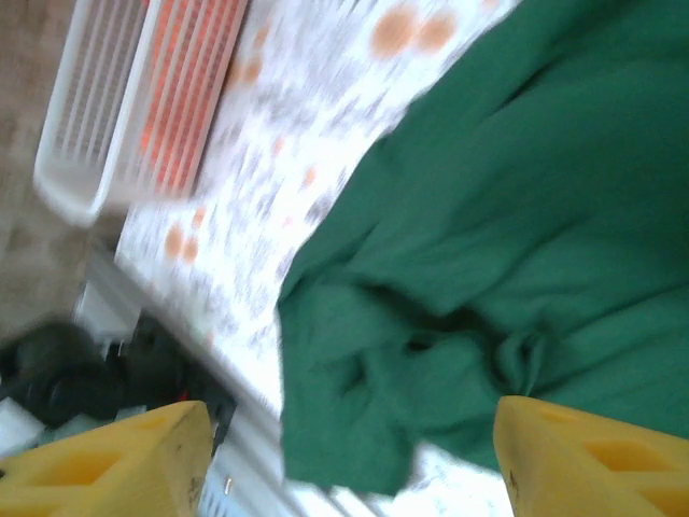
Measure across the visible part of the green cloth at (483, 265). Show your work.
Real size ≈ 23.2 cm
Opposite edges: (483, 37), (483, 464)
Size in pixels = 464 - 37 = 427 px
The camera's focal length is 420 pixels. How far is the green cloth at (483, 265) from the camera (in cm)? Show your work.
Distance from the camera = focal length * real size / size in pixels = 420 * 23.2 / 427 = 22.8 cm
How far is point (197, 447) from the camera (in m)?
0.09
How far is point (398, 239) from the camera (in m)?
0.26
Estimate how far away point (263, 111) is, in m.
0.42
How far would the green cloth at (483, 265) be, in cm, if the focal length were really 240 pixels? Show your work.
Distance from the camera = focal length * real size / size in pixels = 240 * 23.2 / 427 = 13.0 cm
